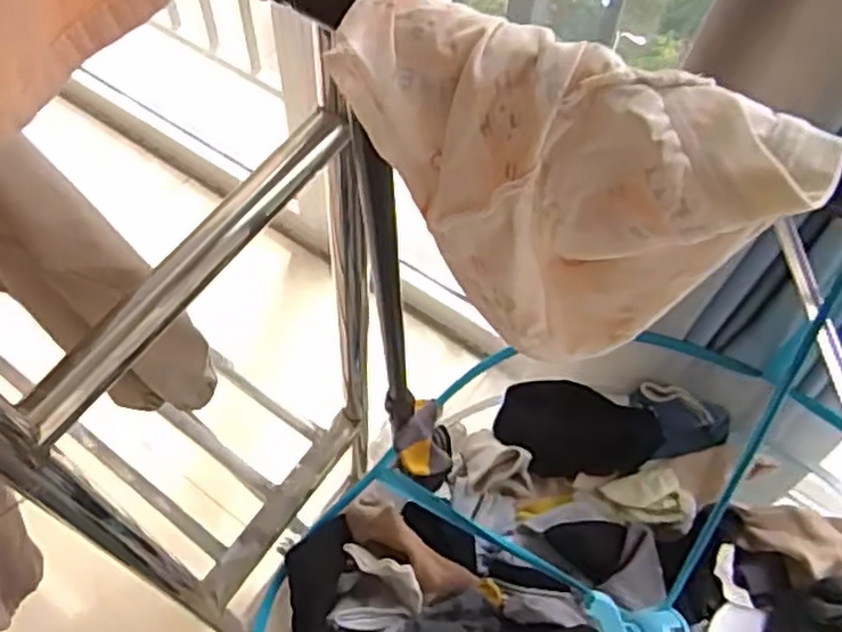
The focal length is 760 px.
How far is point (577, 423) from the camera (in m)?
0.823
